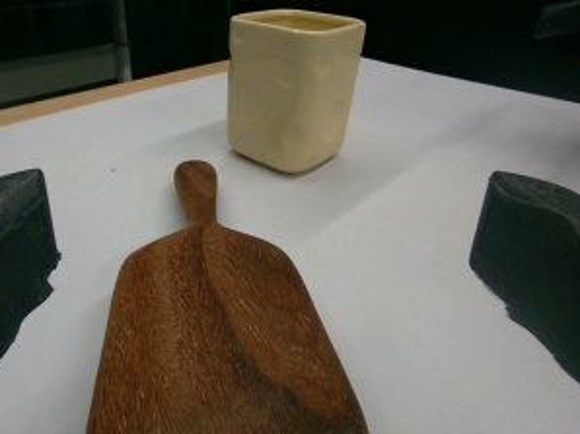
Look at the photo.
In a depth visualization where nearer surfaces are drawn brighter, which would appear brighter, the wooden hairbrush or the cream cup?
the wooden hairbrush
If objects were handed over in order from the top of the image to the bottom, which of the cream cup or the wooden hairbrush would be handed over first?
the cream cup
